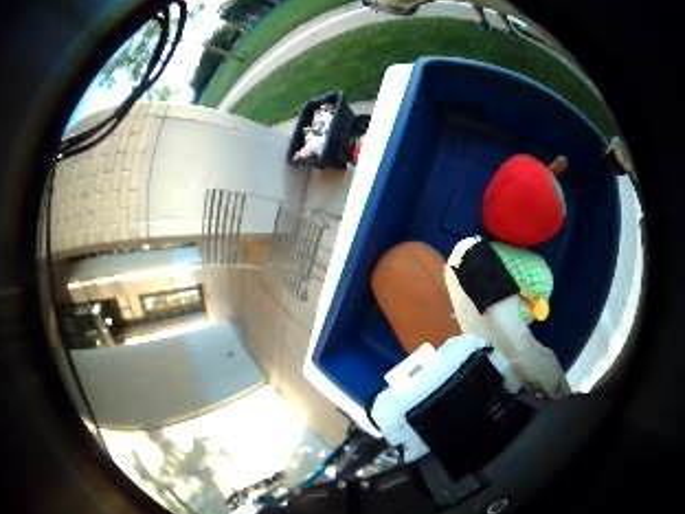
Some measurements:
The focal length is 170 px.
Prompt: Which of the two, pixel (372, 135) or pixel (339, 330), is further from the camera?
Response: pixel (372, 135)

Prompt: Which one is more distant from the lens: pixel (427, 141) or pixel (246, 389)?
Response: pixel (246, 389)

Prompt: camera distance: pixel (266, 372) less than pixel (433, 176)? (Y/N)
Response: N

